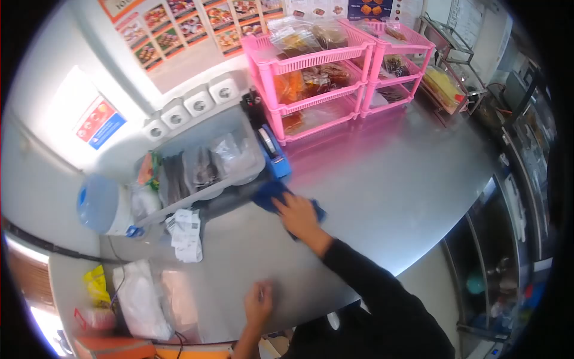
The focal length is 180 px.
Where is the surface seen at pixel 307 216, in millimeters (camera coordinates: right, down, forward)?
(67, 86, 462)

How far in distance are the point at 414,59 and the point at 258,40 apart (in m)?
0.753

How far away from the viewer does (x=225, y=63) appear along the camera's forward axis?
43.6cm

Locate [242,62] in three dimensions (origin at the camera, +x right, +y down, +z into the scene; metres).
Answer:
(-0.116, -0.359, 0.457)

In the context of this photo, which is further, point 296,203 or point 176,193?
point 176,193

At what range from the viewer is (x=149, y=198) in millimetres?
539

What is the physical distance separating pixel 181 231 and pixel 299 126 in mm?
533

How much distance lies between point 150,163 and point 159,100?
0.747 ft

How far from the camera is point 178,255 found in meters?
0.483

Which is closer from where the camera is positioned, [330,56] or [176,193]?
[330,56]

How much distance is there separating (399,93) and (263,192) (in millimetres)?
681

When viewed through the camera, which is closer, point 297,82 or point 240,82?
point 297,82

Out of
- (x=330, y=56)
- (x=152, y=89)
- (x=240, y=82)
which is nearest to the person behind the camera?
(x=330, y=56)

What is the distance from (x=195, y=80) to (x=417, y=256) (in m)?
0.910

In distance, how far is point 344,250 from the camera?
400 millimetres

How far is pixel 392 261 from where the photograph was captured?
0.491 meters

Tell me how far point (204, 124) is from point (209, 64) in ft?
0.888

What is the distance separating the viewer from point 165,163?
1.980 feet

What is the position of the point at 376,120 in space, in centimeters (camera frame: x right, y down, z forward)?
(39.2, -25.3, 65.0)

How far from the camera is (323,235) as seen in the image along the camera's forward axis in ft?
1.412

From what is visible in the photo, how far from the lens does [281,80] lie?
45.3 centimetres

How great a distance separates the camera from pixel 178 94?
0.456m

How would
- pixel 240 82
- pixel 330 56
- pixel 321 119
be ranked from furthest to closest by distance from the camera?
pixel 321 119
pixel 240 82
pixel 330 56
